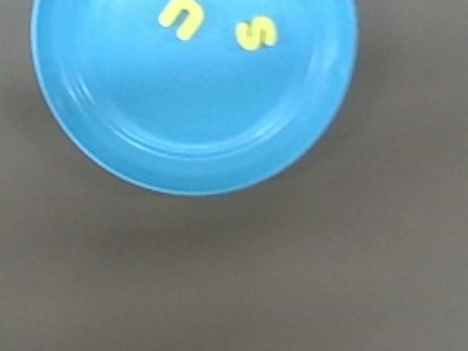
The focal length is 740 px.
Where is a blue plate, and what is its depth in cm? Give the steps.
Location: (193, 33)
Edges: (33, 33), (356, 33)
Size in pixels = 356 - 33 = 323 px
True size ≈ 19.7 cm
Depth = focal length · true size / size in pixels = 740 · 19.7 / 323 = 45.1 cm
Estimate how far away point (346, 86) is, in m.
0.461
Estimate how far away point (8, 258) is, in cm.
51.7
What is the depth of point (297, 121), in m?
0.476
